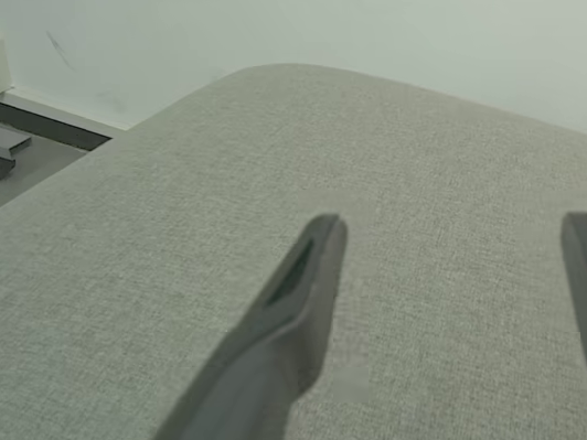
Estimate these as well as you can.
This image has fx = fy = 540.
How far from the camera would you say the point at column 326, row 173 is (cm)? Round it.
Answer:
Along the camera's viewing axis, the point at column 326, row 173 is 34 centimetres out.
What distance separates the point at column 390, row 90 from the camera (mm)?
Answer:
The estimated depth of the point at column 390, row 90 from the camera is 452 millimetres.
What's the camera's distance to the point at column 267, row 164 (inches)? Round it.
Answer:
In this image, the depth of the point at column 267, row 164 is roughly 14 inches.
